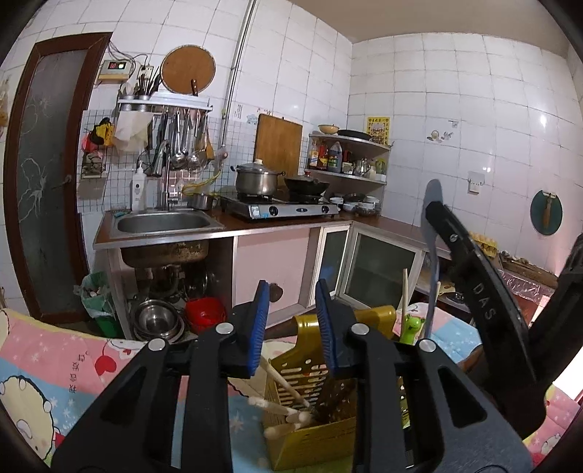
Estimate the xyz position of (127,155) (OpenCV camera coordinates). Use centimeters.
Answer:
(-93.5, -43.7, 98.0)

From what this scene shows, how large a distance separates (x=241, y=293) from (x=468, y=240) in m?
1.16

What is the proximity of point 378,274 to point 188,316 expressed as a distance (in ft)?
4.03

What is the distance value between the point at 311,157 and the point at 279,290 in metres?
1.17

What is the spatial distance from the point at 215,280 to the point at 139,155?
85.0 cm

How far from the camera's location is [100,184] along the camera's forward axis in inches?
36.00

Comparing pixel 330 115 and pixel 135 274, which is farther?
pixel 330 115

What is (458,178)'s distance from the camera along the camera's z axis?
1403mm

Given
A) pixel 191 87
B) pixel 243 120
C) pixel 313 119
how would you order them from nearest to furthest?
1. pixel 191 87
2. pixel 243 120
3. pixel 313 119

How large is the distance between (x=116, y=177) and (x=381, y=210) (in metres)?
2.10

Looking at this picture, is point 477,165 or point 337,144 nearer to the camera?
point 477,165

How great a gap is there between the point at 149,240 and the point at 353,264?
1340mm

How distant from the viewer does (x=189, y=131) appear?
115.0 cm

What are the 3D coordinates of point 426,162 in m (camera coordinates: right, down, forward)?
(1.143, -0.590, 1.594)

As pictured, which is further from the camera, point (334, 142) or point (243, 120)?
point (334, 142)

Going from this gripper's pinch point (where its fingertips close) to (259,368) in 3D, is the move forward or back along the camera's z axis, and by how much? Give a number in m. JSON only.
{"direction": "forward", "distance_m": 0.142}

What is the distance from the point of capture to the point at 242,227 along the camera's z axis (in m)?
1.02

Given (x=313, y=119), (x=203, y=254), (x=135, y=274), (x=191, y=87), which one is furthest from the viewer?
(x=313, y=119)

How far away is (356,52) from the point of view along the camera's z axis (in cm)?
187.0

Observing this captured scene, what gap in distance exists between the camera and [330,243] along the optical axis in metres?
1.49

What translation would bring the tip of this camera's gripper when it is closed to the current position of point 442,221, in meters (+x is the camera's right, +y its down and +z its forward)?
(0.108, -0.042, 0.004)

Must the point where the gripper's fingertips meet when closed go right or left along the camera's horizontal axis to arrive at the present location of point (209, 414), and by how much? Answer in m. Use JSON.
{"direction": "left", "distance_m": 0.021}

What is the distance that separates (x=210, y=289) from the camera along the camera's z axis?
4.078ft

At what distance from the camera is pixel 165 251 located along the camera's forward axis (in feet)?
2.75

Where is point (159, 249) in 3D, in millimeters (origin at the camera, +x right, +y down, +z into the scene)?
(-544, 73, 815)

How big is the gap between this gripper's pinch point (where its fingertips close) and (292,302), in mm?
1428

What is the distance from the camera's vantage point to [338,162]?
6.108ft
